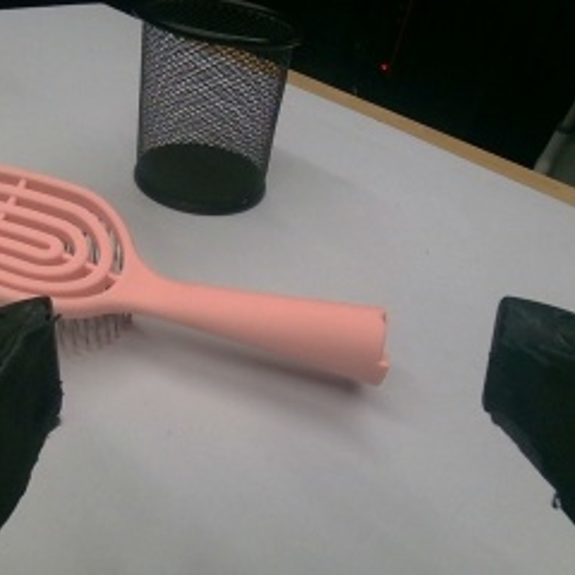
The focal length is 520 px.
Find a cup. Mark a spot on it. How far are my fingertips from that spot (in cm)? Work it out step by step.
Where the fingertips would meet: at (270, 317), depth ≈ 11.2 cm
Cup: at (216, 41), depth ≈ 24.4 cm
Ahead = object depth - fingertip depth = 24.4 - 11.2 = 13.2 cm
Right of the fingertips ≈ -1.5 cm
Down from the fingertips ≈ -12.2 cm
Total distance = sqrt(ahead^2 + right^2 + down^2) = sqrt(13.2^2 + (-1.5)^2 + (-12.2)^2) = 18.0 cm
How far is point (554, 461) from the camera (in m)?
0.076
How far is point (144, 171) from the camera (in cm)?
30.6
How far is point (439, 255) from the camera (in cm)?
31.1
